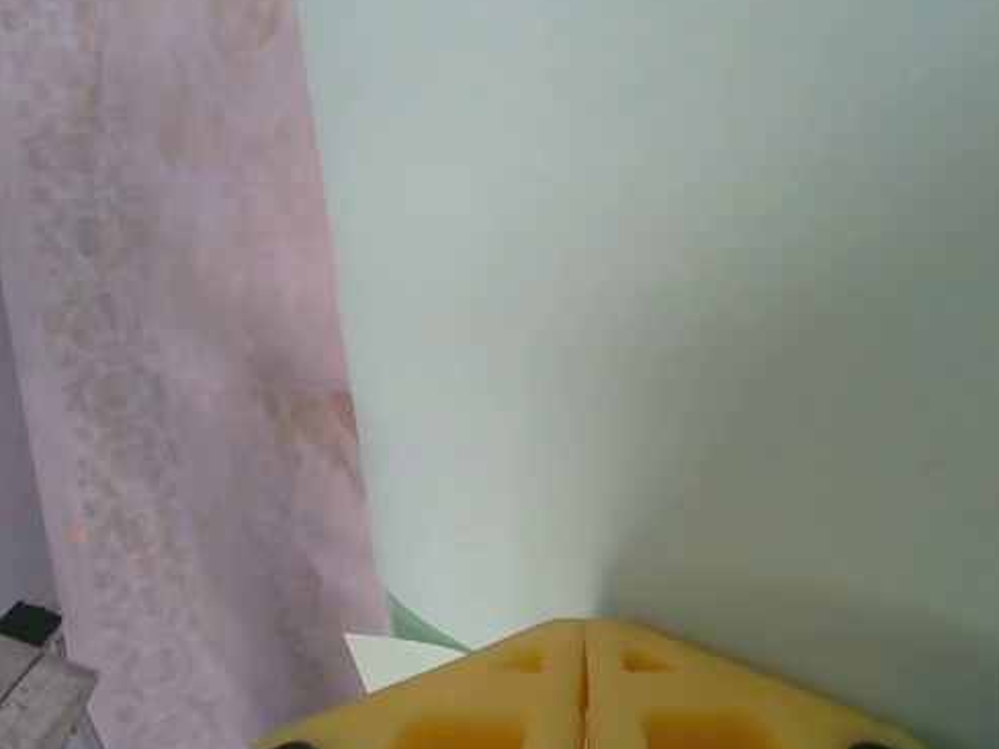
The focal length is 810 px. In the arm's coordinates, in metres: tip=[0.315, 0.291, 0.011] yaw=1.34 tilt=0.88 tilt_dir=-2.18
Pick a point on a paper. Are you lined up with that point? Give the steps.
Paper: pixel (688, 265)
Going straight down, the gripper lands at: (620, 644)
Gap right in the picture ≈ 0.012 m
Gap up in the picture ≈ 0.046 m
Picture right, in the arm's axes = (cos(yaw), sin(yaw)) = (cos(1.34), sin(1.34)) = (0.229, 0.973)
Picture up, in the arm's axes = (-sin(yaw), cos(yaw)) = (-0.973, 0.229)
Move = gap right × picture right + gap up × picture up = 0.012 × (0.229, 0.973) + 0.046 × (-0.973, 0.229) = (-0.042, 0.022) m
Target = tip + move = (0.315, 0.291) + (-0.042, 0.022) = (0.273, 0.313) m
Length of the move = √((-0.042)² + 0.022²) = 0.047 m
Lined up (within 0.02 m)? 0.047 ≥ 0.02, so no
